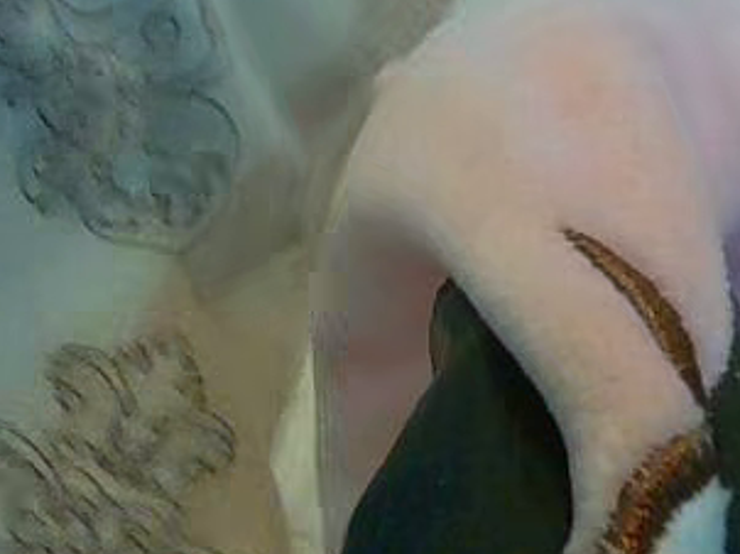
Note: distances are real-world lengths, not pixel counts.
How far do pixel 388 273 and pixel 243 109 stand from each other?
41.5cm

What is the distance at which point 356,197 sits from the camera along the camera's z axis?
0.310 ft

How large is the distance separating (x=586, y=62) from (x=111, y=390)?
318 millimetres

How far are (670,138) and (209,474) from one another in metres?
0.345

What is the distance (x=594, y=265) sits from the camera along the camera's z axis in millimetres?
65

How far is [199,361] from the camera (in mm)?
430

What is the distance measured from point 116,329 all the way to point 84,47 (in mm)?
103

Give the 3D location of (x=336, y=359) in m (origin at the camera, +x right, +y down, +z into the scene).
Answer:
(-0.003, 0.009, 0.118)

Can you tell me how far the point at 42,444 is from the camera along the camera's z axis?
1.111 ft

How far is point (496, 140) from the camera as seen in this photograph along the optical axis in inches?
2.99

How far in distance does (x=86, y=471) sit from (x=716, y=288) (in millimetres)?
315

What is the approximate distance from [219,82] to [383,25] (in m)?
0.290

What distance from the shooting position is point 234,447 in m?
0.419

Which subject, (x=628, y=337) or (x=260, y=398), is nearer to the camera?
(x=628, y=337)

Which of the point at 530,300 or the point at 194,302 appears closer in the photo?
the point at 530,300

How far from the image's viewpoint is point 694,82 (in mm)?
93

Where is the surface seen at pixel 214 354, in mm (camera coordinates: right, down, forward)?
(-64, 32, 440)

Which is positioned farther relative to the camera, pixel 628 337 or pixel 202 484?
pixel 202 484

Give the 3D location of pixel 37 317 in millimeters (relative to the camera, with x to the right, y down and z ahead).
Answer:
(-106, 12, 344)

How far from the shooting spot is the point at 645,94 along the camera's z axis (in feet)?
0.266

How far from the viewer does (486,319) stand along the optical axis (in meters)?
0.069
